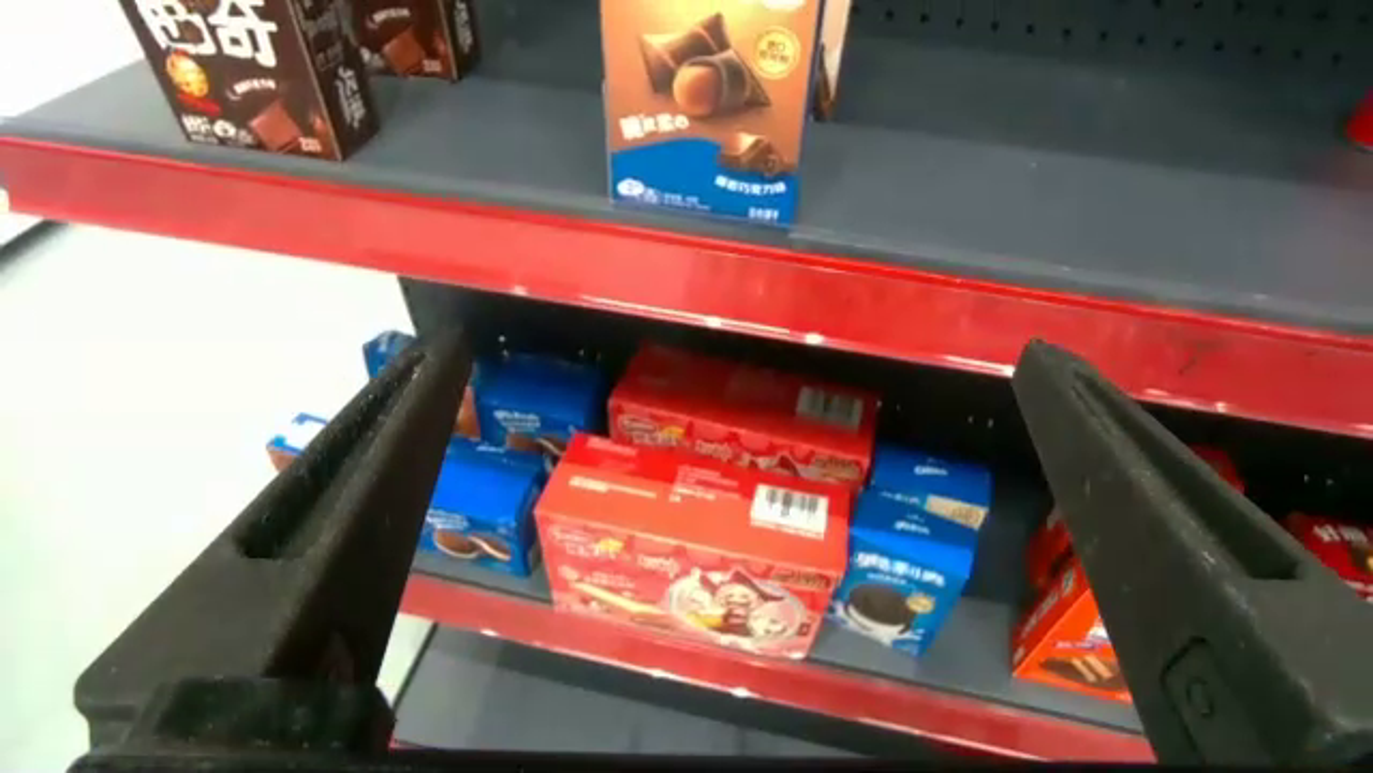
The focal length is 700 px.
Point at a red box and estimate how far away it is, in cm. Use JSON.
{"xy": [694, 544], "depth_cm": 51.8}
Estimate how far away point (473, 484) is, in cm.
63.2
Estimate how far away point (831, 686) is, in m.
0.608
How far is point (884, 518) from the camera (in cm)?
55.2
